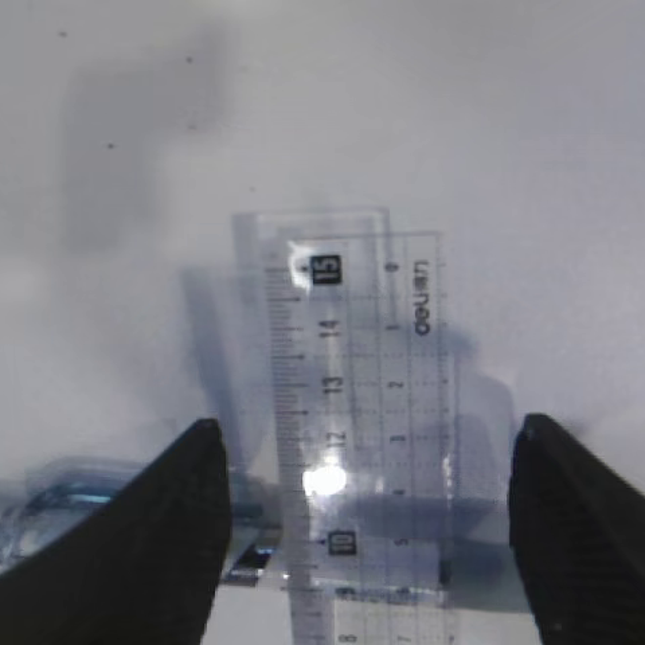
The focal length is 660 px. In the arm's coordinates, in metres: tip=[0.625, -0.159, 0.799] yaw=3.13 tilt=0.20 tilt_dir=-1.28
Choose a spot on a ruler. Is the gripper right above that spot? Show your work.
Ruler: at (355, 294)
Going straight down, the gripper lands at: (364, 435)
Gap right in the image ≈ -0.001 m
Gap up in the image ≈ 0.027 m
Image right, in the arm's axes = (cos(yaw), sin(yaw)) = (cos(3.13), sin(3.13)) = (-1.000, 0.012)
Image up, in the arm's axes = (-sin(yaw), cos(yaw)) = (-0.012, -1.000)
Move = gap right × image right + gap up × image up = -0.001 × (-1.000, 0.012) + 0.027 × (-0.012, -1.000) = (0.001, -0.027) m
New position = tip + move = (0.625, -0.159) + (0.001, -0.027) = (0.626, -0.186) m
Length of the move = √(0.001² + (-0.027)²) = 0.027 m
Lined up (within 0.02 m)? 0.027 ≥ 0.02, so no
